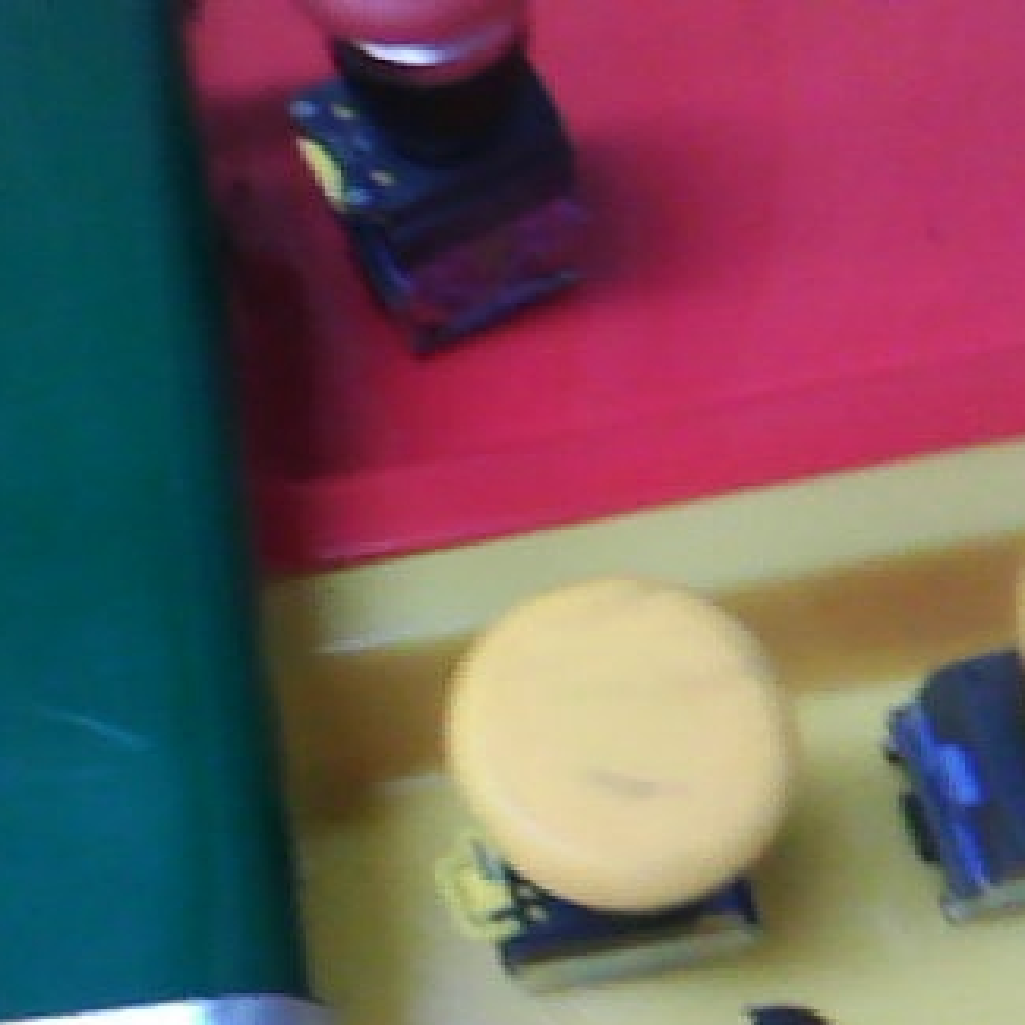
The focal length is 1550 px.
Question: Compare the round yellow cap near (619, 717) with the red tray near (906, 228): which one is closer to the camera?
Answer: round yellow cap

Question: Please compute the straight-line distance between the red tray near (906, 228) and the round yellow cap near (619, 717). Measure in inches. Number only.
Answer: 6.0

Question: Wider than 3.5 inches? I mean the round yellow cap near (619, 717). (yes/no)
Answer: no

